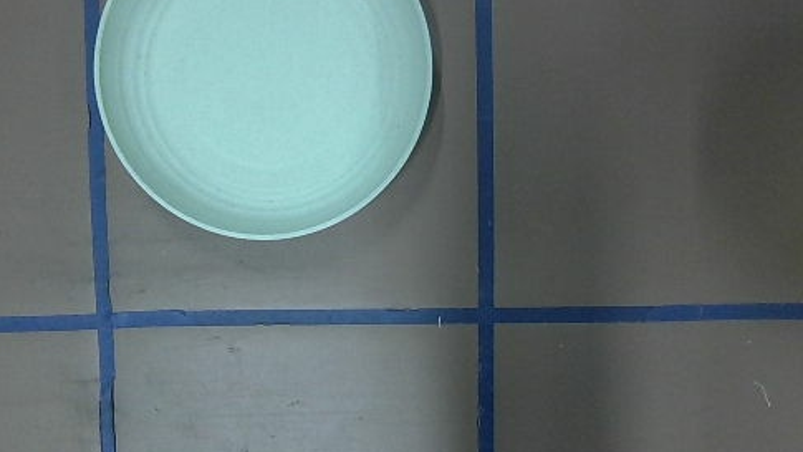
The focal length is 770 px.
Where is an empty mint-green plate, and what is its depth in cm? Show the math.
Location: (262, 63)
Edges: (95, 67), (432, 67)
Span in the image = 432 - 95 = 337 px
Actual span: about 20.0 cm
Depth = focal length * actual span / span in the image = 770 * 20.0 / 337 = 45.7 cm
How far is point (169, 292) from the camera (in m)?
0.49
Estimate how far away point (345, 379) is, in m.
0.48
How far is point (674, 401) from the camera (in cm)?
47.6
